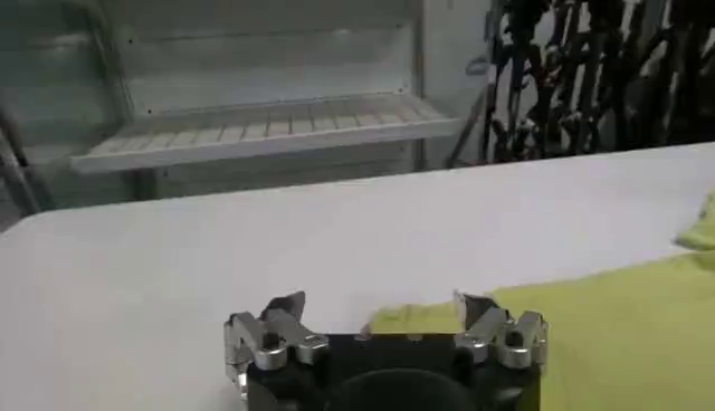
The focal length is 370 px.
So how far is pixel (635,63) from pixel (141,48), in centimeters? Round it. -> 157 centimeters
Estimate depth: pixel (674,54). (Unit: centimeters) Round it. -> 111 centimeters
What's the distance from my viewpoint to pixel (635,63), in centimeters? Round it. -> 123 centimeters
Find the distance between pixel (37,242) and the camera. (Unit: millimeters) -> 361 millimeters
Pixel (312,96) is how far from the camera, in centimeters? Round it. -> 119 centimeters
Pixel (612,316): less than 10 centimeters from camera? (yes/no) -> no
